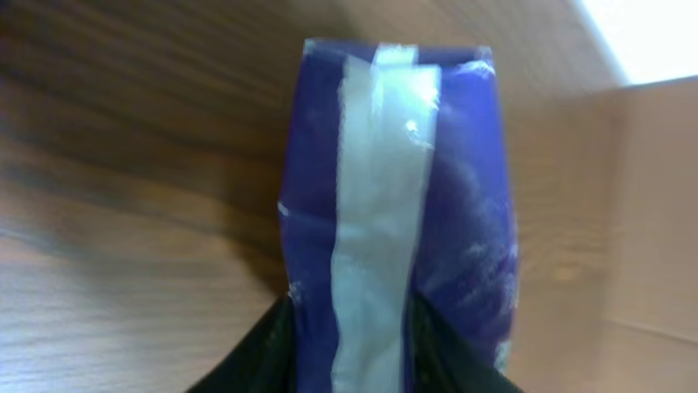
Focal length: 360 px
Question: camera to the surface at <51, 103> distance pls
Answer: approx. 11.9 cm

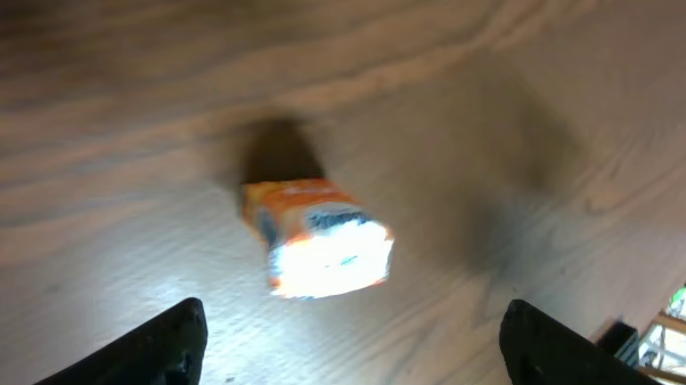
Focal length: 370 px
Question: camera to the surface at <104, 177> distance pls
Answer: approx. 17.2 cm

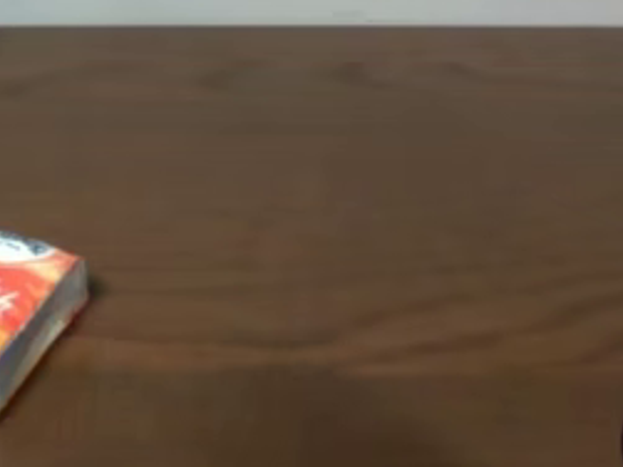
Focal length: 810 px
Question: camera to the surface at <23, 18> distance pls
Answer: approx. 56.4 cm

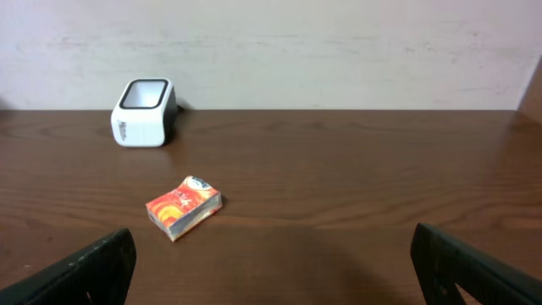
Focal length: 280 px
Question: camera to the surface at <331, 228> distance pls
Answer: approx. 31.1 cm

